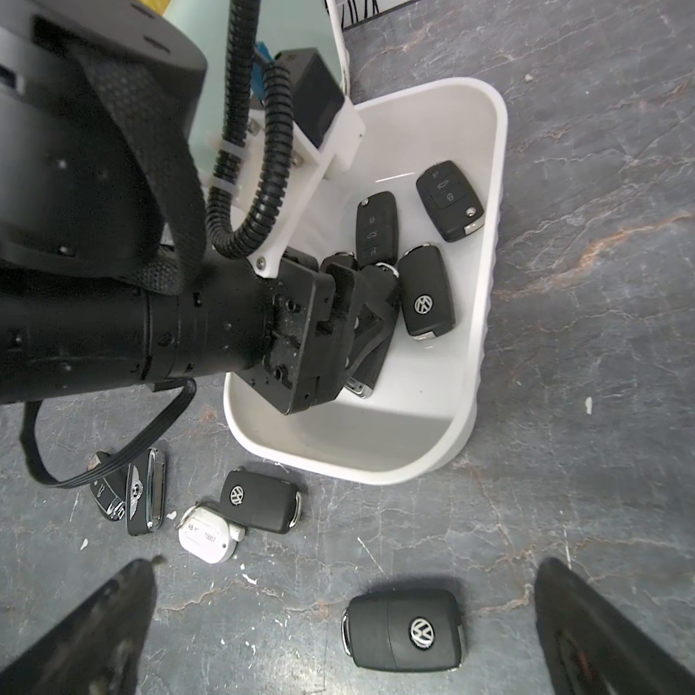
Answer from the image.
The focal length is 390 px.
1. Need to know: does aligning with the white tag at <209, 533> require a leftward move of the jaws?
yes
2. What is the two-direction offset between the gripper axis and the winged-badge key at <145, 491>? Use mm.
173 millimeters left; 164 millimeters down
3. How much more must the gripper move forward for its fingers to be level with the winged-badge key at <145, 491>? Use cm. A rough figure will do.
18 centimeters
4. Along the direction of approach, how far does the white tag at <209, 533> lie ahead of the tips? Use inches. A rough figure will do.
5 inches
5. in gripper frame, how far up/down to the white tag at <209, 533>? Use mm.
159 millimeters down
